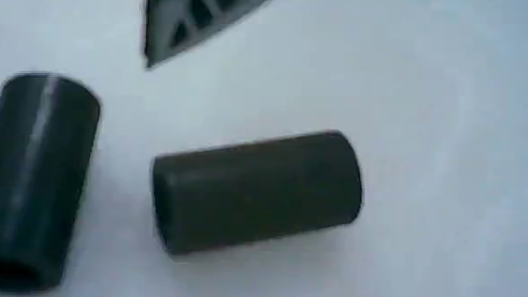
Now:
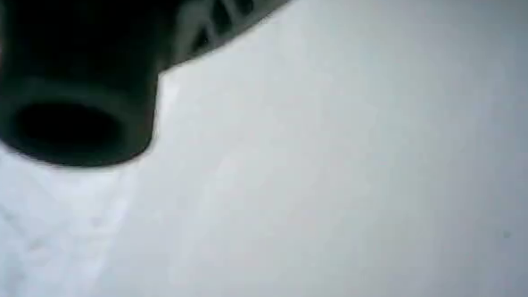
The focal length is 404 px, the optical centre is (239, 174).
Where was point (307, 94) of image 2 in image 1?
[424, 279]
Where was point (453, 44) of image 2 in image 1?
out of view
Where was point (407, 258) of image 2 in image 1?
out of view
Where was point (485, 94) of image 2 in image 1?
out of view
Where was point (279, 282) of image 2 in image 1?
out of view
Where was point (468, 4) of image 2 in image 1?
out of view
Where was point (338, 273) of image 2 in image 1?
out of view
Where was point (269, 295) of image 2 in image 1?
out of view
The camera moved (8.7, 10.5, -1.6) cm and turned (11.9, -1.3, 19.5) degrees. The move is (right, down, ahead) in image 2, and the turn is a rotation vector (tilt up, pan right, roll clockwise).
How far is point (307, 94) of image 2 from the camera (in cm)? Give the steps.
Same point in image 1: (424, 279)
Lens distortion: small
With the camera's turn undone = (424, 279) rotated by (-11.9, 1.3, -19.5) degrees = (488, 298)
Shift in y = 298 − 94 = 204 px
Pixels from centre = 298 − 174 = 124 px
Depth = (focal length × move down − pixels from centre × move ahead) / shift = (404 × 10.5 − 124 × (-1.6)) / 204 = (4242 − (-198.4)) / 204 = 4440.4 / 204 = 21.8 cm
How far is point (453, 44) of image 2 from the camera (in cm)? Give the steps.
Same point in image 1: out of view, so can't triangulate
Estimated depth ≈ 21.7 cm
